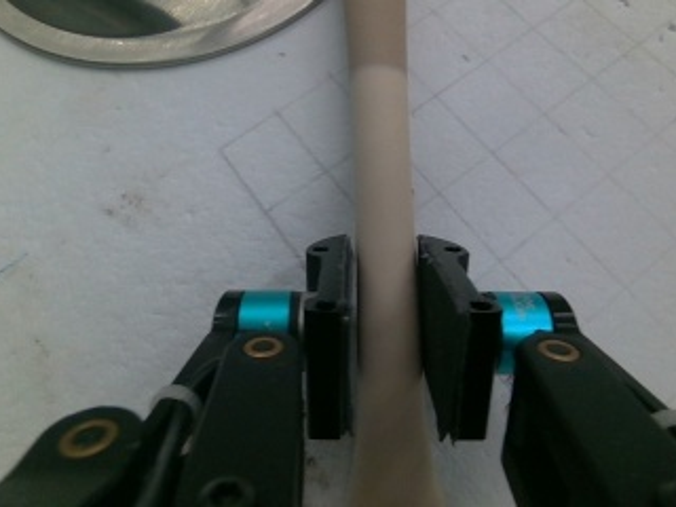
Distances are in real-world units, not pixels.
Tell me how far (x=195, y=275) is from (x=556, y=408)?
9.1 cm

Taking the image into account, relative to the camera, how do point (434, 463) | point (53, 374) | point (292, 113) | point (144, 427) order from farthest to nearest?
1. point (292, 113)
2. point (53, 374)
3. point (434, 463)
4. point (144, 427)

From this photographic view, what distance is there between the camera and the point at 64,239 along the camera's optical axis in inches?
4.86

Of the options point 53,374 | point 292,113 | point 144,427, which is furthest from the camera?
point 292,113

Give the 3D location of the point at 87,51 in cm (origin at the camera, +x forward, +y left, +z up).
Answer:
(14.0, 7.7, 6.2)

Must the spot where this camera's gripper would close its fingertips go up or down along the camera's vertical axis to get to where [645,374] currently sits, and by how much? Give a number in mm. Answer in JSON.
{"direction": "down", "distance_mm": 21}

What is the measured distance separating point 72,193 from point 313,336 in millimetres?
95

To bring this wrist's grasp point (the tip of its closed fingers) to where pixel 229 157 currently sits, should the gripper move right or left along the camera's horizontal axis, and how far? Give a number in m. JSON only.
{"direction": "left", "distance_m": 0.040}

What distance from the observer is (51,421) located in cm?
10.9

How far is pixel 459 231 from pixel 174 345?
7.8 centimetres

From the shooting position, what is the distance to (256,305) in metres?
0.078

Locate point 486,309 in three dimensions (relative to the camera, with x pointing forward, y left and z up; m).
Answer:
(0.072, -0.023, -0.009)

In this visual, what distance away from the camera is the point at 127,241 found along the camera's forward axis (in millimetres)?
122

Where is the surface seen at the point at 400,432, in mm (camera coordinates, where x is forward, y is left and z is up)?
(88, -12, -34)

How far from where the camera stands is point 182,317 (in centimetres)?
11.5

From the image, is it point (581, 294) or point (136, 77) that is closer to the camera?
point (581, 294)

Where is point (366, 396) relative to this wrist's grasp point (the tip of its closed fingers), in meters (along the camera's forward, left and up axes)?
(-0.023, 0.004, -0.021)

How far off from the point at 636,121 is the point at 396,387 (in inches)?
4.08

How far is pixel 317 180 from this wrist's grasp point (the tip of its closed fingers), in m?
0.034

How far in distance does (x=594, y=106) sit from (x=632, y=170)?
21mm

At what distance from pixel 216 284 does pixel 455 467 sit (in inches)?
2.77

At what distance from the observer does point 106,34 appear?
14.0 cm

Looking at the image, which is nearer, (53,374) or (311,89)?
(53,374)

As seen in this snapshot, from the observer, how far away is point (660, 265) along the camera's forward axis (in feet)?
0.377

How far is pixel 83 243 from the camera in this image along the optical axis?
0.123 m

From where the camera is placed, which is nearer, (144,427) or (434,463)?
(144,427)

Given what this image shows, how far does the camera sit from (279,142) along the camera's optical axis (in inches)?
5.13
